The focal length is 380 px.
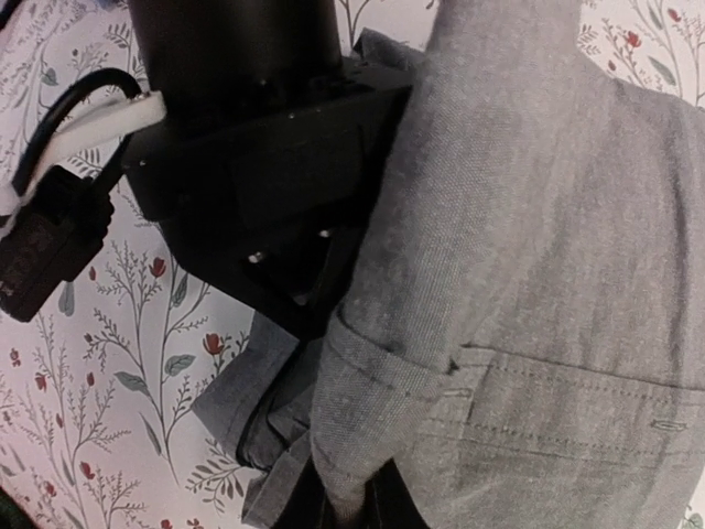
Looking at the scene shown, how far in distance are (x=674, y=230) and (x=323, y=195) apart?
16.9 centimetres

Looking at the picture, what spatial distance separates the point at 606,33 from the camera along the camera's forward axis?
156 millimetres

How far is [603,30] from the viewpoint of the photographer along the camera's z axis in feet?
0.513

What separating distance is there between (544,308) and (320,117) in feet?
0.391

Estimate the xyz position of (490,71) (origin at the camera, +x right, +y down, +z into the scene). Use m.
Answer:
(0.031, -0.041, 0.070)

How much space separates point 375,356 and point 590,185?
130mm

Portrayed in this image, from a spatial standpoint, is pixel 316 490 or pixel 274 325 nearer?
pixel 316 490

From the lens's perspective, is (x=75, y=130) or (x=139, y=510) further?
(x=139, y=510)

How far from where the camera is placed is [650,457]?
0.385 feet

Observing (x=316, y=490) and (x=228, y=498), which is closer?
(x=316, y=490)

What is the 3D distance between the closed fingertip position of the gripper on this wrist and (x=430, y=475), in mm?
46

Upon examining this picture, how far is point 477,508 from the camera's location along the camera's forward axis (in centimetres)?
12.2

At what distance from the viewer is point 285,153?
0.069 meters

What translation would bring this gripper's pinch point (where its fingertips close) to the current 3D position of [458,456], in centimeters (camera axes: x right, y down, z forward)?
(4.0, 2.0, 2.7)

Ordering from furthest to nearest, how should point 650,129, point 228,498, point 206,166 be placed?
point 228,498, point 650,129, point 206,166

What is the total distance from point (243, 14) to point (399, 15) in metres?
0.142

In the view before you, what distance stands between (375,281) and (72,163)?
244 millimetres

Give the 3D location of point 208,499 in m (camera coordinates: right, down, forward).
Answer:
(-0.084, 0.144, 0.183)

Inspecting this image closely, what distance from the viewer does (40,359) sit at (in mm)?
206

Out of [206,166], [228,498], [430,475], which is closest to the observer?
[206,166]

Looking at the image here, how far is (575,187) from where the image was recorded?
0.137m

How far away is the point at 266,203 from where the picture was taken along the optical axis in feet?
0.244

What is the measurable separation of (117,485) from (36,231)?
215 mm

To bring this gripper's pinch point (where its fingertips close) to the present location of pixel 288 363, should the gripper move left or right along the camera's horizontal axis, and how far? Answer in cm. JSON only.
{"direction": "left", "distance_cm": 2.6}

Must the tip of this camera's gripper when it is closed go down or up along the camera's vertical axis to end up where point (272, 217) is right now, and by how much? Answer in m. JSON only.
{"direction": "up", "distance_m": 0.061}

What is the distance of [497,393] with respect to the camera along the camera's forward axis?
0.128 meters

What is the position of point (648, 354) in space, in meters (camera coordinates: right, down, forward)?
(0.135, 0.043, 0.129)
